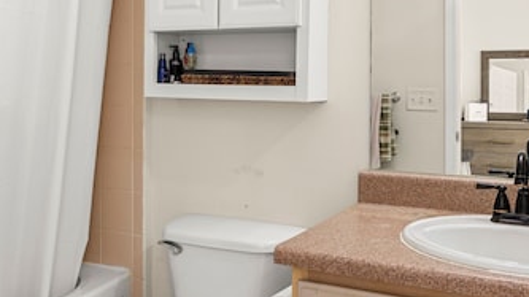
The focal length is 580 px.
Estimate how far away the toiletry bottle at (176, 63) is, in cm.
198.1
